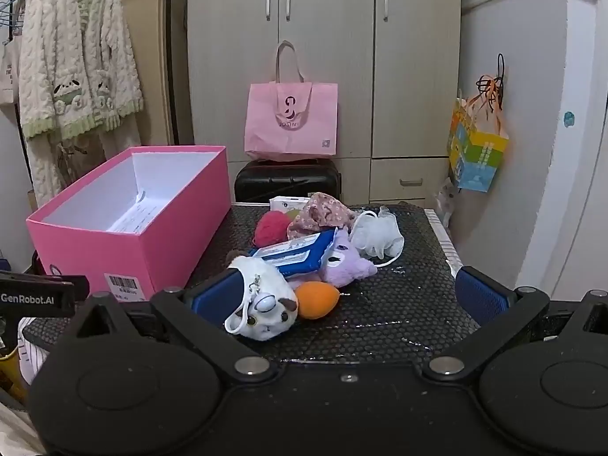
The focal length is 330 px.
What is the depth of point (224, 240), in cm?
47.0
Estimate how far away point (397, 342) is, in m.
0.30
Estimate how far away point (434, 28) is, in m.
1.13
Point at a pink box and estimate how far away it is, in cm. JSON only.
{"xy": [143, 206], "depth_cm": 53.4}
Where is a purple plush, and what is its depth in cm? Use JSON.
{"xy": [344, 265], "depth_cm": 36.5}
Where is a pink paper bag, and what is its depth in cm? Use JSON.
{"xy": [290, 120], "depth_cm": 109.4}
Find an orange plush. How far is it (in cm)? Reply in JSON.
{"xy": [317, 298], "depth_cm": 32.6}
